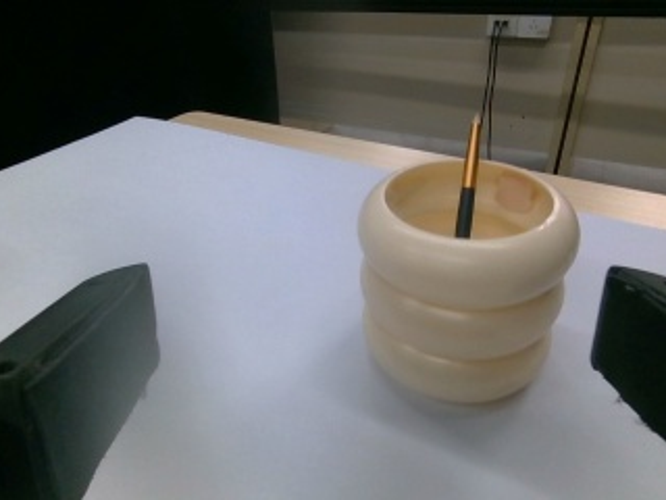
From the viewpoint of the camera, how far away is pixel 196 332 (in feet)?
0.959

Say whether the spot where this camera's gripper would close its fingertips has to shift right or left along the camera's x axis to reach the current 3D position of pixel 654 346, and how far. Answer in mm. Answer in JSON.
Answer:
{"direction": "right", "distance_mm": 45}

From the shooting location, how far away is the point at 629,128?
1291 mm

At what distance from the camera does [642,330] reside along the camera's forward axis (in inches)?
3.04

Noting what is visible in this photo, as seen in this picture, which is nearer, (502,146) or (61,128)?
(61,128)

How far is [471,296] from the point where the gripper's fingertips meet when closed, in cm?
9.1

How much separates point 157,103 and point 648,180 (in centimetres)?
139.4

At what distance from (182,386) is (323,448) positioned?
0.091m

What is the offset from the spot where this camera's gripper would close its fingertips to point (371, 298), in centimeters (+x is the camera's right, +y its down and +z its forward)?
(1.1, 1.9, 11.9)

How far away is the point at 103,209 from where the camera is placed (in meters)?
0.437

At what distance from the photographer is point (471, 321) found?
19.9 cm

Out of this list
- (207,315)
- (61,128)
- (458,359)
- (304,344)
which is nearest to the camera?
(458,359)

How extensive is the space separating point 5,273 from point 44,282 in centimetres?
4.2

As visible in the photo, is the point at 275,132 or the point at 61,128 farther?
the point at 61,128

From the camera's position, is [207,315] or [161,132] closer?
[207,315]

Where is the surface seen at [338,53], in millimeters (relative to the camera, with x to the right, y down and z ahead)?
(18, -711, 1628)

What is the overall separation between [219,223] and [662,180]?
1409 mm

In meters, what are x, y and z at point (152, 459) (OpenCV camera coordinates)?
(-0.089, 0.103, 0.222)

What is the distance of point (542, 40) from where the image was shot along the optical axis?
4.213 ft

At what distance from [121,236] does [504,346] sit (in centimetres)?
32.8

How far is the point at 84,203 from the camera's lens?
1.480ft

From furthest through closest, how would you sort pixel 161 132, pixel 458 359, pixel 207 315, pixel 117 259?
pixel 161 132 > pixel 117 259 > pixel 207 315 > pixel 458 359

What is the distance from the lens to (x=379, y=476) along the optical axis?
0.207m

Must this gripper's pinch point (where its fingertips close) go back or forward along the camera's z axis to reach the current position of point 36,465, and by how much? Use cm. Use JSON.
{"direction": "back", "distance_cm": 5.5}

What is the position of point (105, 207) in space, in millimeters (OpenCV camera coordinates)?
(-224, -42, 443)

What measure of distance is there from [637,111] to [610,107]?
68mm

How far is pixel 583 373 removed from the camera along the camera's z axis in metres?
0.245
